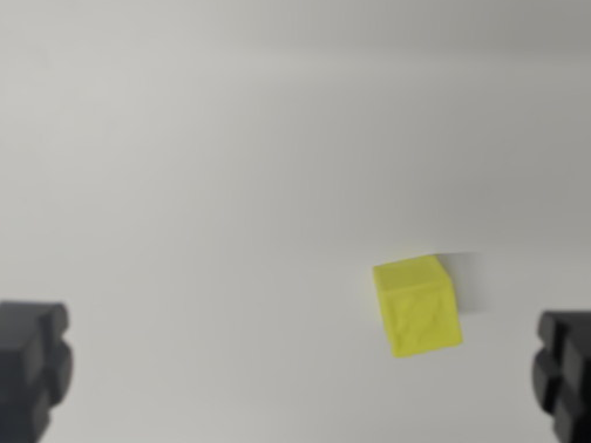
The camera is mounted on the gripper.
### Give your best guess for how wide the yellow cube is.
(A) 20 mm
(B) 34 mm
(C) 57 mm
(D) 96 mm
C

### What's the distance from my viewpoint to the white table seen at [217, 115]?
(A) 657 mm
(B) 922 mm
(C) 468 mm
C

